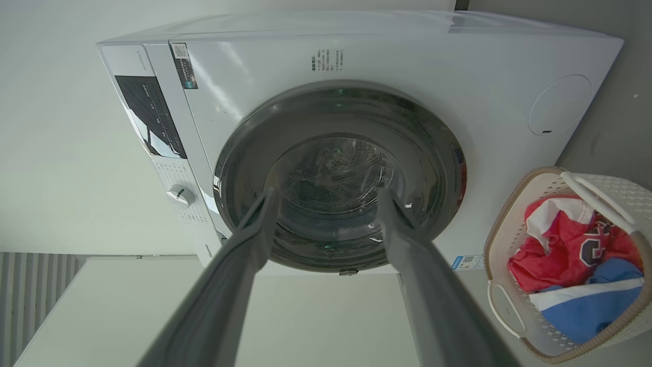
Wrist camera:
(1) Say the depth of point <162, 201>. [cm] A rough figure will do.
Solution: approx. 120 centimetres
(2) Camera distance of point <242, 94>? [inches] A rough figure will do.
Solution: approx. 16 inches
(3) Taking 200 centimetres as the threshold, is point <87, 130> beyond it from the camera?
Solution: no
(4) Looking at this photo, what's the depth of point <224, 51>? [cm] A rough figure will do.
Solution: approx. 36 centimetres
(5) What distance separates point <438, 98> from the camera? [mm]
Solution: approx. 405 millimetres
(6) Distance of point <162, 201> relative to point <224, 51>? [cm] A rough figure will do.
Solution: approx. 109 centimetres
